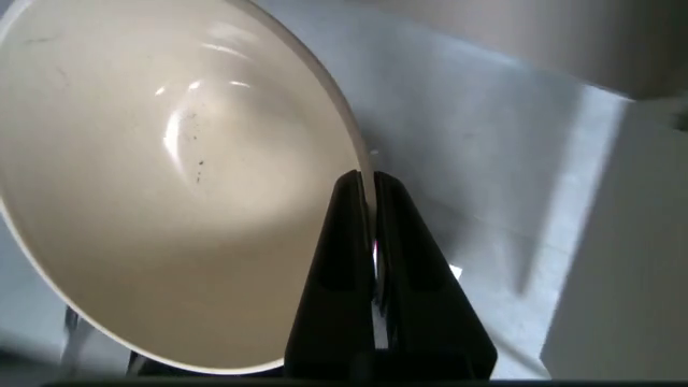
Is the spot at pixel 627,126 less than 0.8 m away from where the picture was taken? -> yep
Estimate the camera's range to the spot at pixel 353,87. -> 0.595 m
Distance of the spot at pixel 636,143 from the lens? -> 0.415 m
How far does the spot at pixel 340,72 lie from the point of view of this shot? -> 0.590 m
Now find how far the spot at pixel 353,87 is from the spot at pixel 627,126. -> 0.386 m
